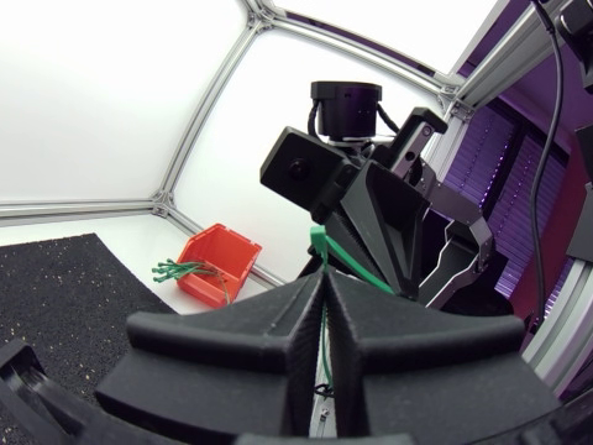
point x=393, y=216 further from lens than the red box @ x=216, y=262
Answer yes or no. No
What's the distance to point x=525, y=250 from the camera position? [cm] ~208.2 centimeters
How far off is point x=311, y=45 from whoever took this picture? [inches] ~30.4 inches
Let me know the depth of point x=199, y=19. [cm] ~59.9 centimeters
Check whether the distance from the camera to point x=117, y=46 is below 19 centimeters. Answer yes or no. No
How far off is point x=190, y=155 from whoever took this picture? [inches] ~35.2 inches
